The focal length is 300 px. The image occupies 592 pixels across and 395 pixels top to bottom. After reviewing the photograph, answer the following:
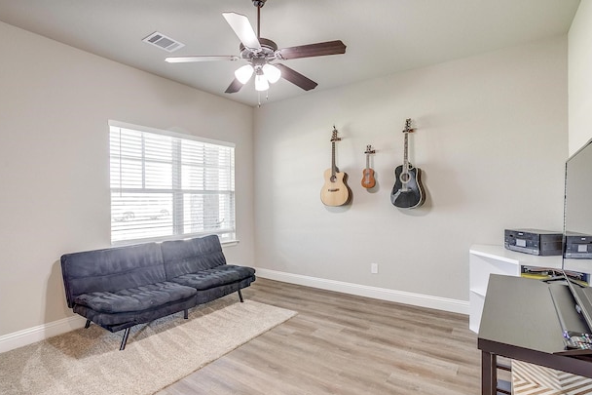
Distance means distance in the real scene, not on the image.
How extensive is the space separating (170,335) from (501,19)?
13.0 ft

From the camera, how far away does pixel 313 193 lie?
4.31m

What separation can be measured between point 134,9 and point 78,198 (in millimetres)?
1840

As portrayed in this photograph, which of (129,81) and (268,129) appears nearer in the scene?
(129,81)

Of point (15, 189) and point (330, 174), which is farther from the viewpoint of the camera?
point (330, 174)

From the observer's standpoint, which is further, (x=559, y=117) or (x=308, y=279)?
(x=308, y=279)

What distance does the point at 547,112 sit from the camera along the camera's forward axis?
9.26ft

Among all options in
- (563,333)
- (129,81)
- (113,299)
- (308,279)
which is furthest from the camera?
(308,279)

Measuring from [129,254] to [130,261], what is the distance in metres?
0.08

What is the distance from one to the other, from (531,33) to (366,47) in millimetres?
1454

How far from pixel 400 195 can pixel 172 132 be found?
2.88 metres

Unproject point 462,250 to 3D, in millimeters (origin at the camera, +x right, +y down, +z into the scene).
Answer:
(1794, 566, 3219)

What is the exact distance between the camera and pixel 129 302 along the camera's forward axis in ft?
8.17

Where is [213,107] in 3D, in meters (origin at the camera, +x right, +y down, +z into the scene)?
(-1.18, -1.29, 4.35)

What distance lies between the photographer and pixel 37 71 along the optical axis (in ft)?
9.04

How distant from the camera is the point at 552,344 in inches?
44.2

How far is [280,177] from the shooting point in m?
4.66

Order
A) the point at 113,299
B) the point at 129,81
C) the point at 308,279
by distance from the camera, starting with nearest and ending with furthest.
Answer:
the point at 113,299 → the point at 129,81 → the point at 308,279

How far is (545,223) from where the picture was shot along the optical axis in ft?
9.24

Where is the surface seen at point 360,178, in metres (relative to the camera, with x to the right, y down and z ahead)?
(0.84, -0.24, 3.88)

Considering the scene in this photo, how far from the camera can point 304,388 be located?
1.98m

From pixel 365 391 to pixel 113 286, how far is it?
8.10ft

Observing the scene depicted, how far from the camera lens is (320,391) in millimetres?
1943
